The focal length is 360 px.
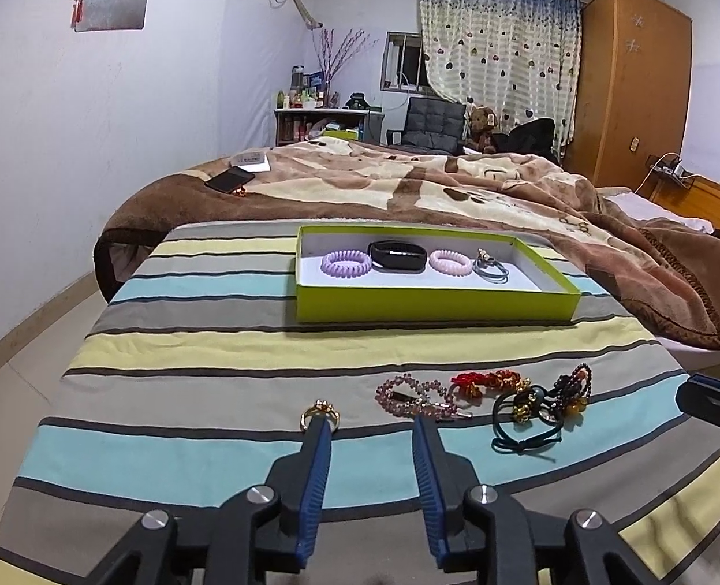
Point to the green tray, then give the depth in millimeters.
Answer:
(433, 308), 291 millimeters

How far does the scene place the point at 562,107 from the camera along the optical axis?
2.093 m

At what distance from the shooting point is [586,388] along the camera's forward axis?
8.52 inches

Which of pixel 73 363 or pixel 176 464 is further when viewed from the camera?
pixel 73 363

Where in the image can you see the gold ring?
(334, 414)

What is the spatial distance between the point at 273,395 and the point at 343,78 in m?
2.997

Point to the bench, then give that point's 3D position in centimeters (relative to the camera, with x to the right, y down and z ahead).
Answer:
(173,447), at (-10.7, 8.4, 16.7)

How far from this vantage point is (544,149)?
2.214 meters

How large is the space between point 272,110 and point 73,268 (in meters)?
1.847

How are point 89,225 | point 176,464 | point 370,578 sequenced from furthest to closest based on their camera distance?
1. point 89,225
2. point 176,464
3. point 370,578

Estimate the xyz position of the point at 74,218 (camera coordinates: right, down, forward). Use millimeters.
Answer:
(-1171, -351, 1095)

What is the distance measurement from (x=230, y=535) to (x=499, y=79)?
116.12 inches

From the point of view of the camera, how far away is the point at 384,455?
0.179m

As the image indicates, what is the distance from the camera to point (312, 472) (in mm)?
84

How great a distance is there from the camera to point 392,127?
264.3cm

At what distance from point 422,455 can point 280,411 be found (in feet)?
0.421

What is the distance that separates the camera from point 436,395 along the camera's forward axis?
0.221m

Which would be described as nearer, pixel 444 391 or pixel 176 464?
pixel 176 464

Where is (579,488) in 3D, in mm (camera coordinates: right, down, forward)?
(129, 110, 154)

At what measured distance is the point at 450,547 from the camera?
0.059 m
